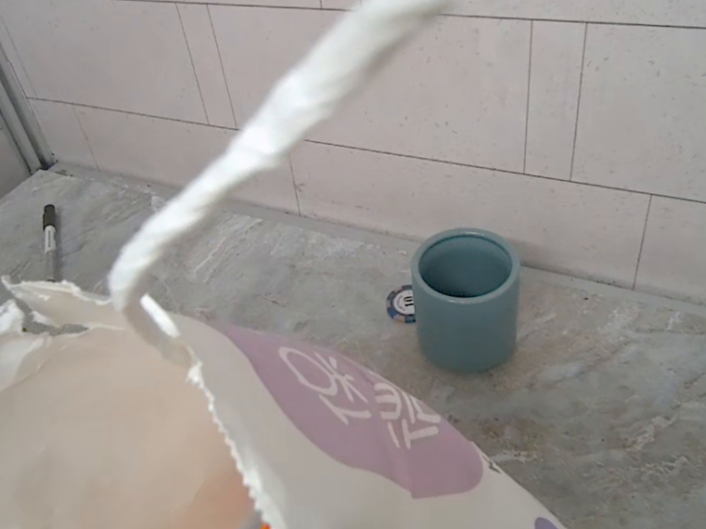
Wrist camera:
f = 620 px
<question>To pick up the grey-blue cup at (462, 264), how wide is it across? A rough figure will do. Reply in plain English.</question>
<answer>roughly 0.07 m</answer>
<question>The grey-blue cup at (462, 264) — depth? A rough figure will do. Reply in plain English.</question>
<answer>Maybe 0.47 m.</answer>
